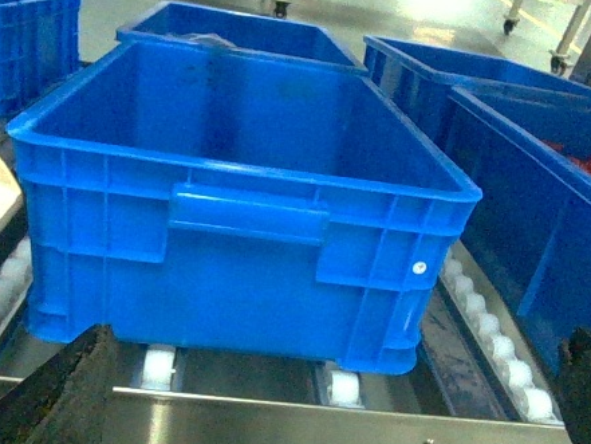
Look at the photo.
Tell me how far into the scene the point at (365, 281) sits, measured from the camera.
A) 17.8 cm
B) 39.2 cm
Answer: B
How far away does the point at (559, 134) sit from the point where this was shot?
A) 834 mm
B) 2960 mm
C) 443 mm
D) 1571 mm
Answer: A
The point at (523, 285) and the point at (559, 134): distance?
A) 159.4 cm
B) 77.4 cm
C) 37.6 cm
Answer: C
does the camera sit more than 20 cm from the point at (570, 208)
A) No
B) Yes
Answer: B
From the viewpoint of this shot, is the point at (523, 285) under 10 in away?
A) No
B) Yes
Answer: A
